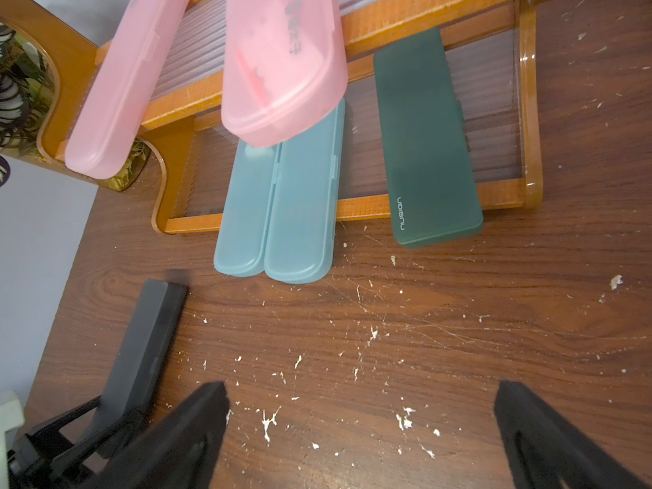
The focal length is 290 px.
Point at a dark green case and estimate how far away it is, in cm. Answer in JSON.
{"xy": [433, 193], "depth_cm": 23.3}
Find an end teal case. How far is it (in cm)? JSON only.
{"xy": [303, 217], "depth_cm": 29.9}
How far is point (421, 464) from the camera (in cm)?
22.6
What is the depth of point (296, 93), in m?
0.14
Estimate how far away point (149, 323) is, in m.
0.39
